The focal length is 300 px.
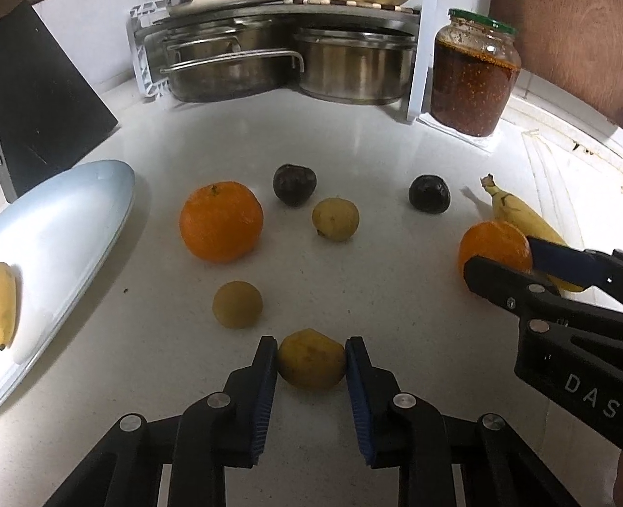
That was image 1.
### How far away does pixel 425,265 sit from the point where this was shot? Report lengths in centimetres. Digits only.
16.9

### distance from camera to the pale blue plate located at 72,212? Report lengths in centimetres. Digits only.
19.9

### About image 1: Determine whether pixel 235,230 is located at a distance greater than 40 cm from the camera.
No.

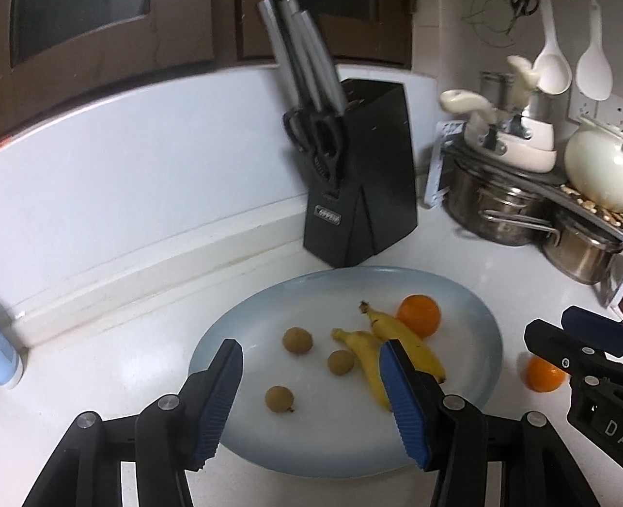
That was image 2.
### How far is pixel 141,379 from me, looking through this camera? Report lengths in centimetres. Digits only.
24.8

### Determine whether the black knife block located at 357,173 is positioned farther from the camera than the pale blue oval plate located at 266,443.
Yes.

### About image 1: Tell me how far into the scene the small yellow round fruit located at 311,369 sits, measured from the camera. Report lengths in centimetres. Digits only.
10.5

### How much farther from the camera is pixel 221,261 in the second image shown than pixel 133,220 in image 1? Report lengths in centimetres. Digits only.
19.4

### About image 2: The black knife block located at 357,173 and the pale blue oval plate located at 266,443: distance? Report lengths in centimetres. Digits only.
27.2

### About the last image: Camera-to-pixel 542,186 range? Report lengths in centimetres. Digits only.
34.3

